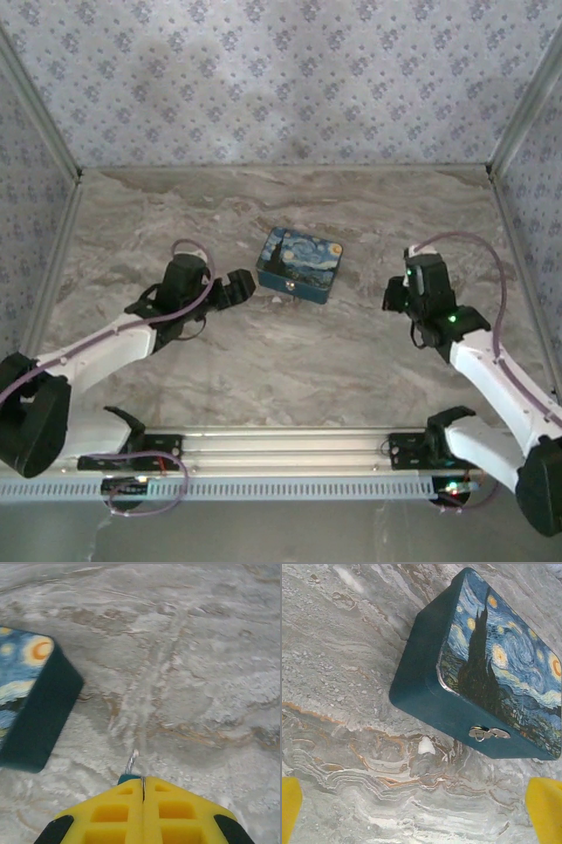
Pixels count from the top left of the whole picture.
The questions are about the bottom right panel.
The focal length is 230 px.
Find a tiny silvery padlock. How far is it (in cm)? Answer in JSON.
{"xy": [488, 734], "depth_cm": 20.5}
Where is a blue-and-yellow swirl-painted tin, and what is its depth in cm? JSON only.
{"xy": [494, 663], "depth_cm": 19.6}
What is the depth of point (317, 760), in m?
0.172
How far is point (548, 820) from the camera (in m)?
0.079
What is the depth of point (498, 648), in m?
0.204
